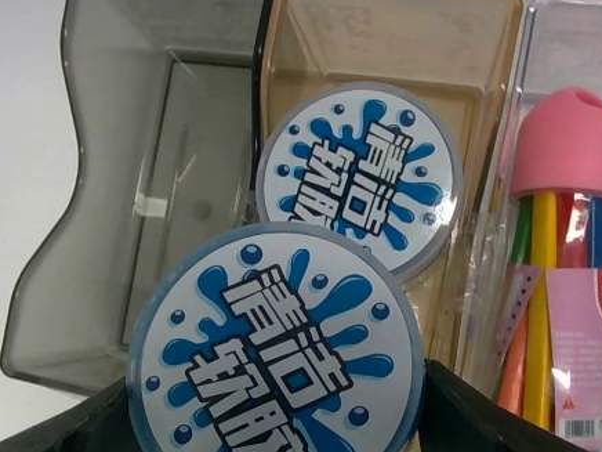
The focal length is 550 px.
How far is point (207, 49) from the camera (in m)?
0.250
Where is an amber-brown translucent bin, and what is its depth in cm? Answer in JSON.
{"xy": [322, 8], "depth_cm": 18.8}
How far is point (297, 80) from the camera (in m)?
0.220
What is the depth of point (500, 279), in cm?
19.1
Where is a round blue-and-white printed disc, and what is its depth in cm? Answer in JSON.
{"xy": [276, 368], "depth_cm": 11.2}
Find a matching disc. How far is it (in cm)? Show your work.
Location: (356, 174)
Endpoints: (278, 131), (456, 209)
Size in the image = √((456 − 278)² + (209 − 131)²) = 194 px
Real size ≈ 6.2 cm
Depth = focal length × real size ÷ size in the image = 550 × 6.2 ÷ 194 = 17.6 cm
